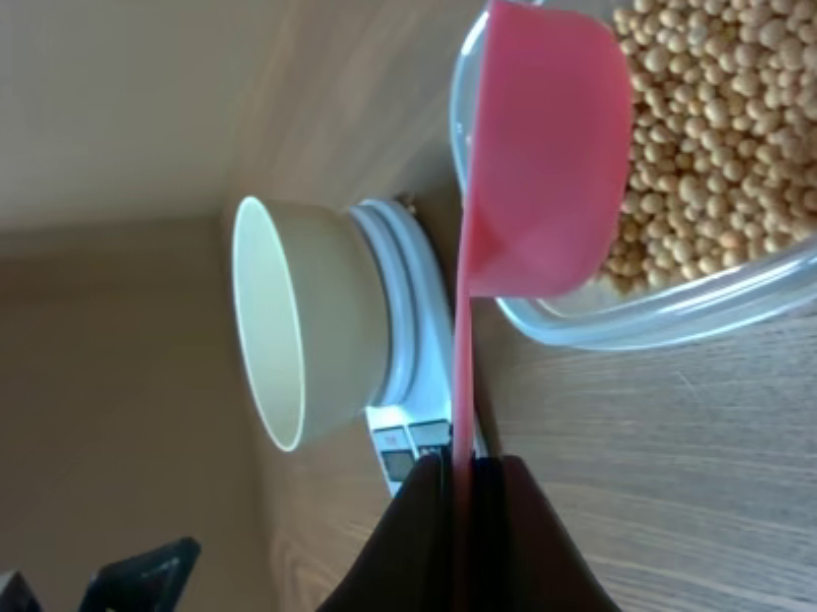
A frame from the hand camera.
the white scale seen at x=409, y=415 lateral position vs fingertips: Left 45 mm
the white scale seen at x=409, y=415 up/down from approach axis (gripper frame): Down 218 mm
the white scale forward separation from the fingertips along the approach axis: 284 mm
